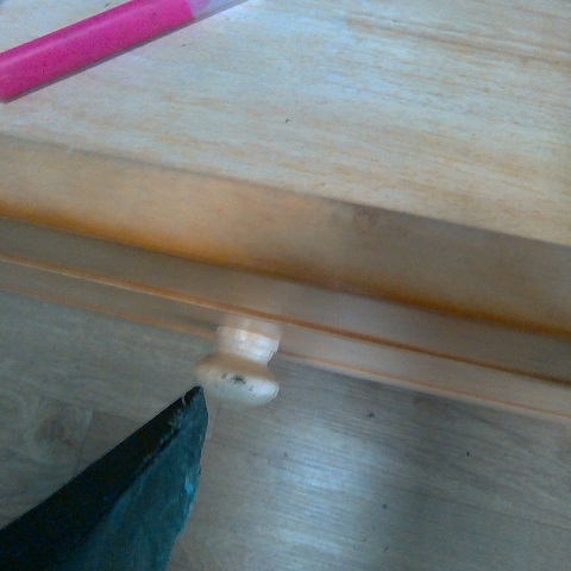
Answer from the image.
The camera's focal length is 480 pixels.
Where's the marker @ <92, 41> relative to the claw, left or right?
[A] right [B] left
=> [B] left
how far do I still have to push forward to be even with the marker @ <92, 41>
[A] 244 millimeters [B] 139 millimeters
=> [B] 139 millimeters
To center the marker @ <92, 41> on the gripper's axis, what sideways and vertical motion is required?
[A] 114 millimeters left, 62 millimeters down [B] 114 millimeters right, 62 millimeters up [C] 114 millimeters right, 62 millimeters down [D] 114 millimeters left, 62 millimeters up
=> [D] 114 millimeters left, 62 millimeters up
